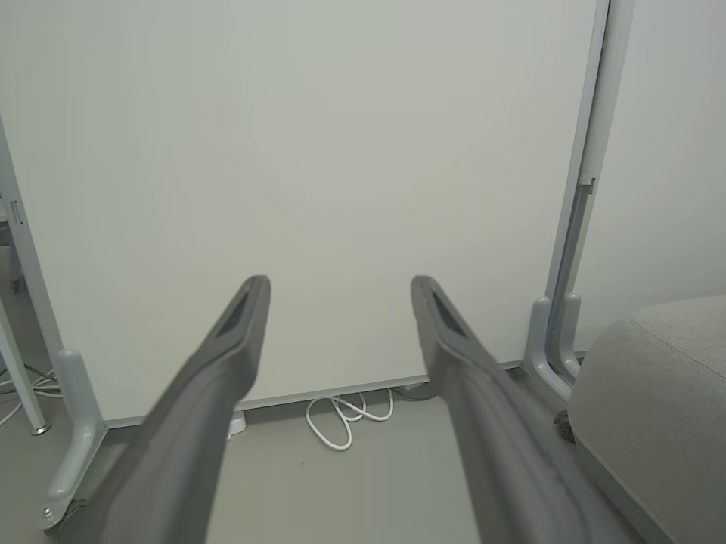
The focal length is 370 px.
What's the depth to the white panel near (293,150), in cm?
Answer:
The white panel near (293,150) is at a depth of 60.0 cm.
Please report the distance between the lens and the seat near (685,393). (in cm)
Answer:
The seat near (685,393) lies at roughly 45.7 cm from the camera.
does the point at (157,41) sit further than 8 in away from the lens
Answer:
yes
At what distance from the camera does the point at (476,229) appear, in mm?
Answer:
The z-distance from the camera to the point at (476,229) is 734 mm.
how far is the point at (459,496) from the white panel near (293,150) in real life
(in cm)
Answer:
The straight-line distance between the white panel near (293,150) and the point at (459,496) is 66.1 cm.
